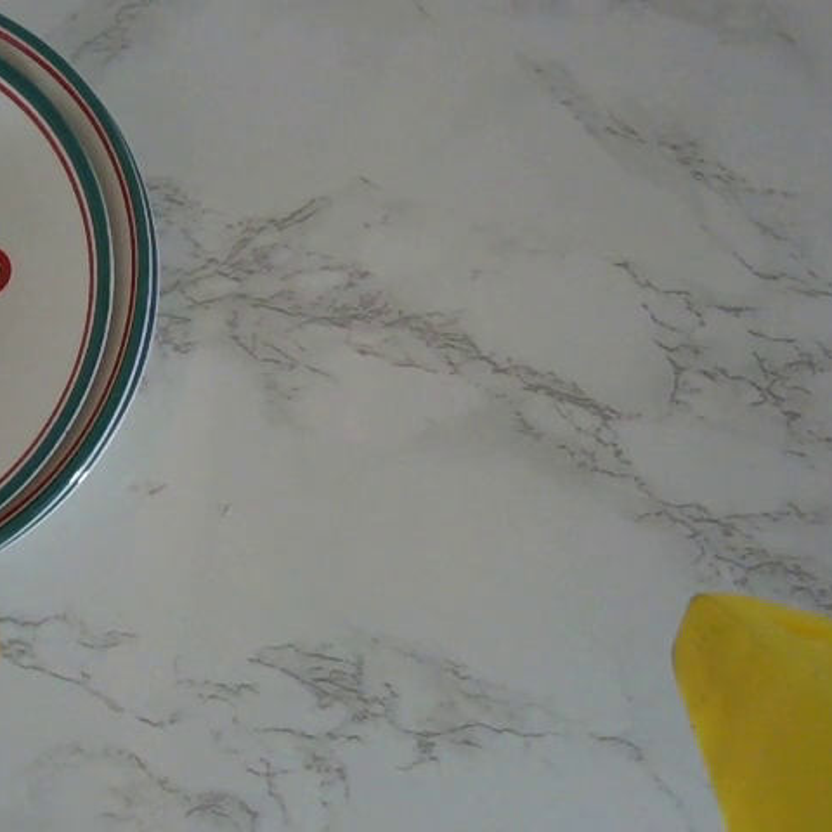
<question>Which way is the round white teal-rimmed plate located at [19, 47] from the fingertips, left or right, and how far? Report lengths in centimeters. Positive means right.</question>
<answer>-10.3</answer>
<question>Up or down, in the image from the gripper's camera, to point the fingers at the round white teal-rimmed plate located at [19, 47]?</question>
<answer>up</answer>
<question>How much farther forward along the gripper's pointing direction is the round white teal-rimmed plate located at [19, 47] than the fingertips? Report lengths in centimeters.</question>
<answer>17.6</answer>
